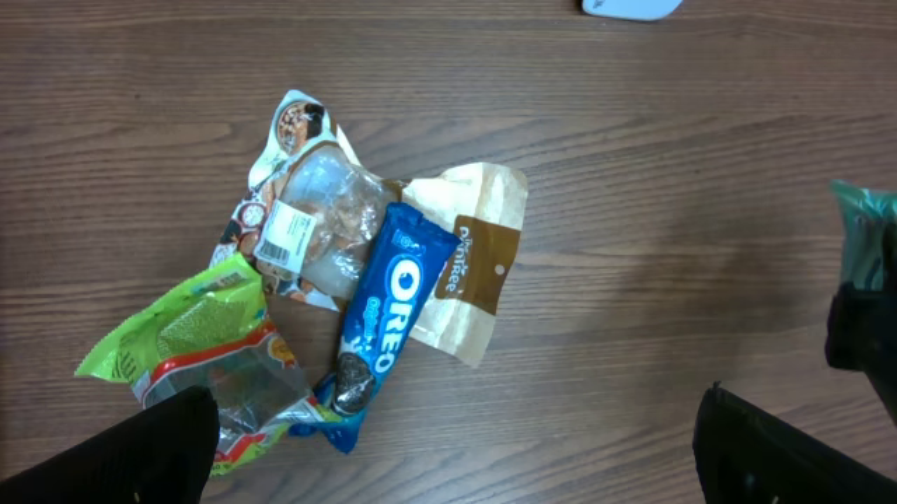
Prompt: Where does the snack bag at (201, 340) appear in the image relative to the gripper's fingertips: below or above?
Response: above

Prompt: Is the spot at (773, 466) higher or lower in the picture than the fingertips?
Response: lower

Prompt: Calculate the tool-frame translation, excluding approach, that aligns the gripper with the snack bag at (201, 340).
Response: 0.170 metres left and 0.117 metres down

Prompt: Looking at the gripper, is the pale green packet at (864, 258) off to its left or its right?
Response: right

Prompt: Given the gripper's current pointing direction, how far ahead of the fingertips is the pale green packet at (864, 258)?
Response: 0.178 metres

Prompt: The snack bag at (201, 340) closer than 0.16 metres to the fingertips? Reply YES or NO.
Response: NO

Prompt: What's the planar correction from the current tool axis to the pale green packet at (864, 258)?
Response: 0.255 metres right and 0.053 metres down

